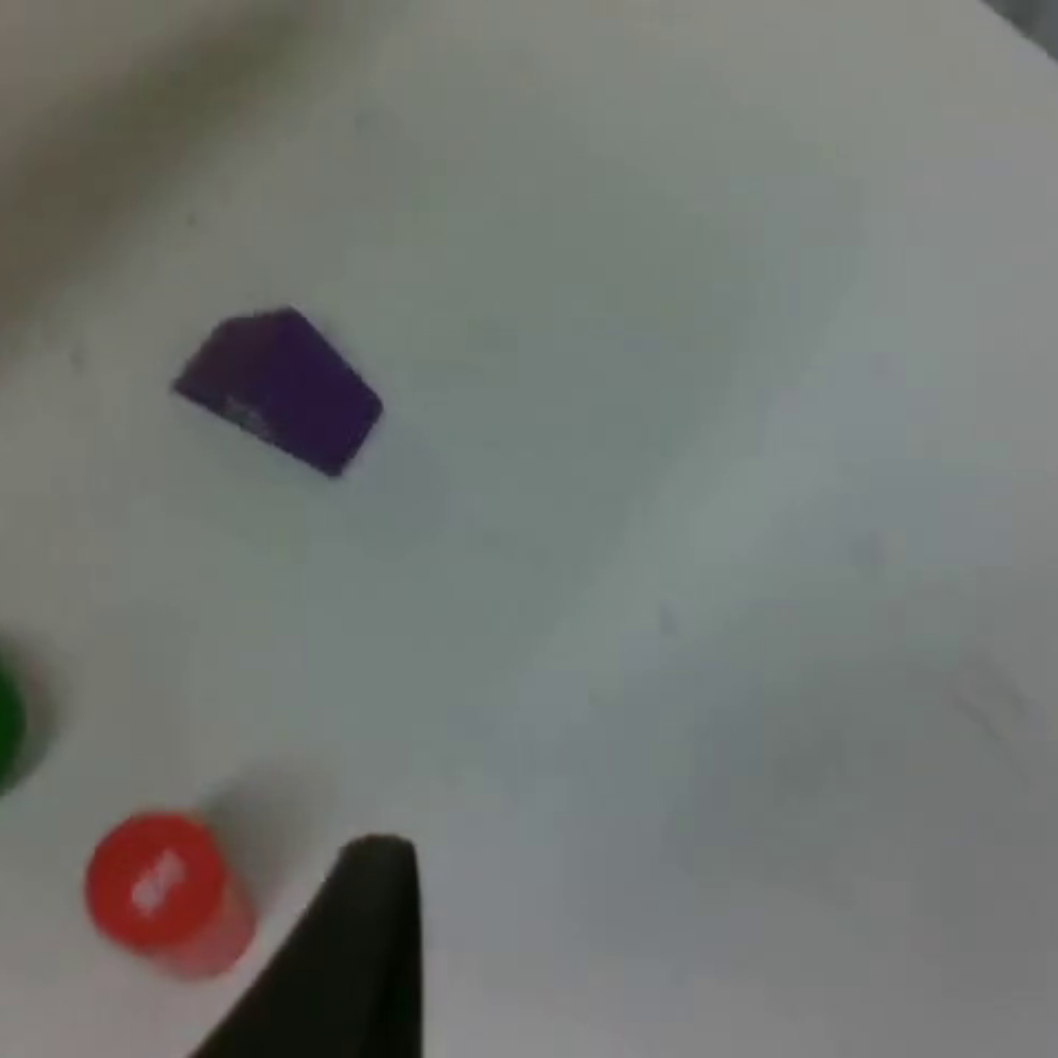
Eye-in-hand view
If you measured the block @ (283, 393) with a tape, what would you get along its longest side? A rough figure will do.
about 6 cm
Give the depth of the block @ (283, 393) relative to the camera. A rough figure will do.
about 38 cm
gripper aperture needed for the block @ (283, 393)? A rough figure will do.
about 3 cm
